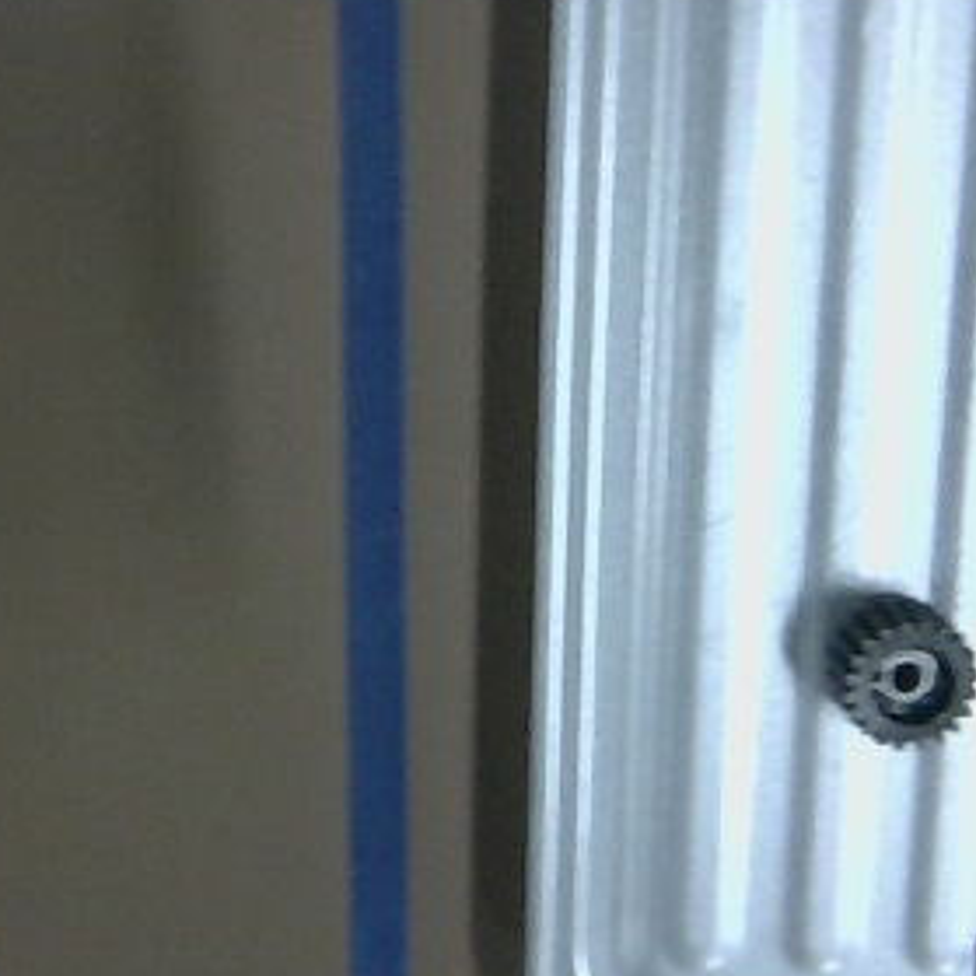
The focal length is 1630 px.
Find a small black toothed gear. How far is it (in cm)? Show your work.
Position in the image: (907, 673)
Opposite edges: (902, 596), (902, 743)
Size in the image = 743 − 596 = 147 px
Physical size ≈ 2.2 cm
Depth = focal length × physical size ÷ size in the image = 1630 × 2.2 ÷ 147 = 24.4 cm
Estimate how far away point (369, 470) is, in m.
0.26
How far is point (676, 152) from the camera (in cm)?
24.7
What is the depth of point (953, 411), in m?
0.25
